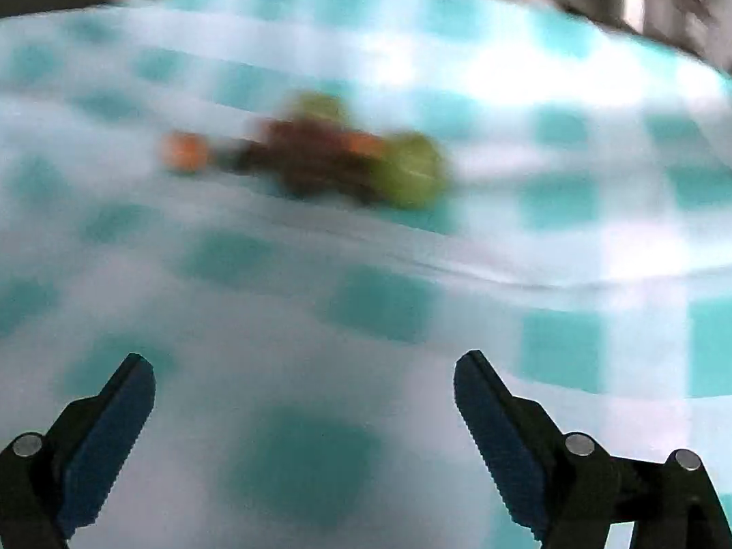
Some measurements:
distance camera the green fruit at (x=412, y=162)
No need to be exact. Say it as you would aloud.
twenty-nine centimetres
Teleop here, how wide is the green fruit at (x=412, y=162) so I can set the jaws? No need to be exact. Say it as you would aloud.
five centimetres
